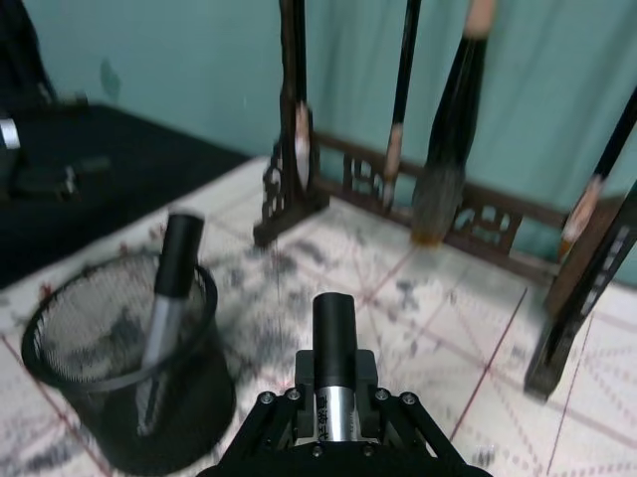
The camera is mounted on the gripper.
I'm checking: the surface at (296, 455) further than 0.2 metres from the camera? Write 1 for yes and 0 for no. 0
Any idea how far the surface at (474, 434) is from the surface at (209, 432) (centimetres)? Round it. Straight line: 14 centimetres.
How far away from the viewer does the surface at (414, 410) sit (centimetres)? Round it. Around 13 centimetres.
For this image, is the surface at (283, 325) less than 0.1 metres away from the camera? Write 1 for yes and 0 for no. 0
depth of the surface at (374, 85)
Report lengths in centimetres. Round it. I'd say 40 centimetres.
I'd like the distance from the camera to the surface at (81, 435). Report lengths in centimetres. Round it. About 22 centimetres from the camera.
